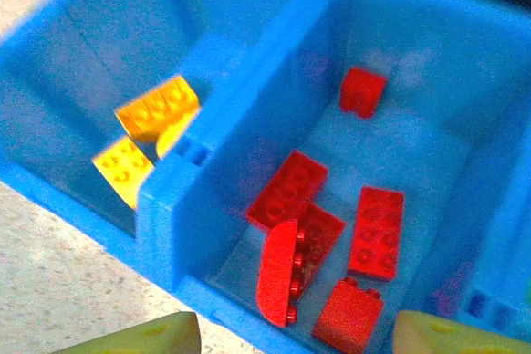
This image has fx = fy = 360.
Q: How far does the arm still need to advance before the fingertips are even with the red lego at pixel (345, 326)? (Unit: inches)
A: The red lego at pixel (345, 326): 3.6 inches.
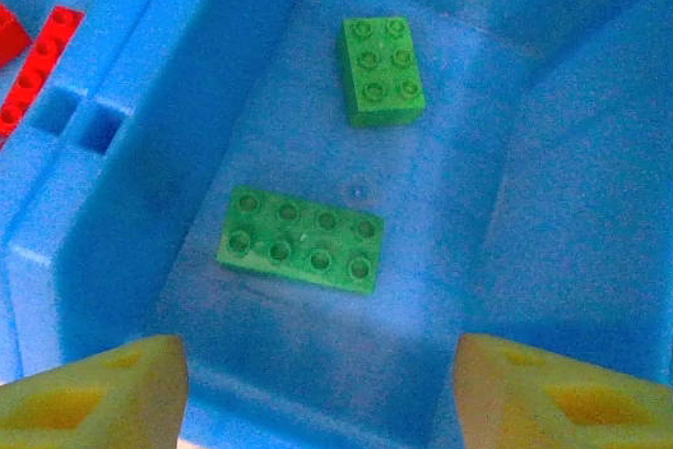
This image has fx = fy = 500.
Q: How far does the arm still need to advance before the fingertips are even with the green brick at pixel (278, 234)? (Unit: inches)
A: The green brick at pixel (278, 234): 4.0 inches.
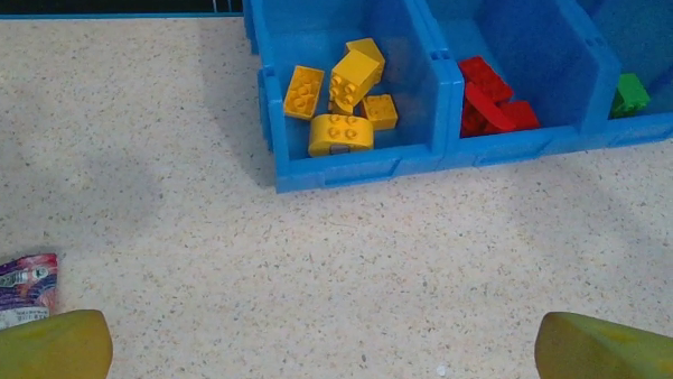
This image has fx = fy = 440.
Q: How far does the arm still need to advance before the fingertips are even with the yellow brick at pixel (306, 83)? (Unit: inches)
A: The yellow brick at pixel (306, 83): 15.5 inches.
